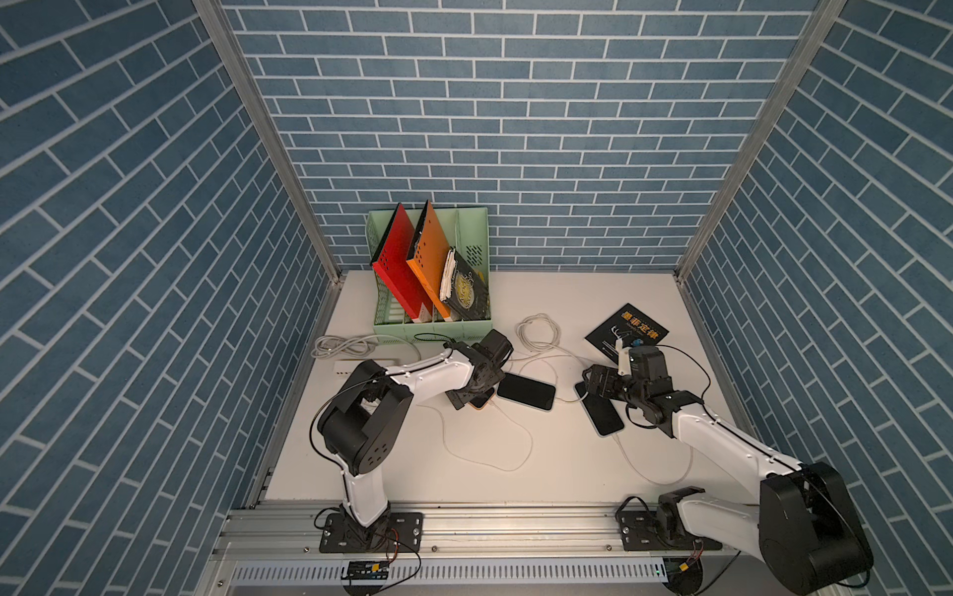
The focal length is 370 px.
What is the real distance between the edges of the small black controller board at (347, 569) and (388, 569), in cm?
8.2
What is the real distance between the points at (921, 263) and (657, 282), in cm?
67.8
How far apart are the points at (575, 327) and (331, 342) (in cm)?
69.8
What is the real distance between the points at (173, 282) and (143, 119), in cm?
26.2
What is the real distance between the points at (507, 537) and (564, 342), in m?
0.507
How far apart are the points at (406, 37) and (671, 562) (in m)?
1.195
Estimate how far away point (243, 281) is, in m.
0.817
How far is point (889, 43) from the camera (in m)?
0.622
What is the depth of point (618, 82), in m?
0.818
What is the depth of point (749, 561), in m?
0.698
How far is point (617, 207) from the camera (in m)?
1.075
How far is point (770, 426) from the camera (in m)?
0.888
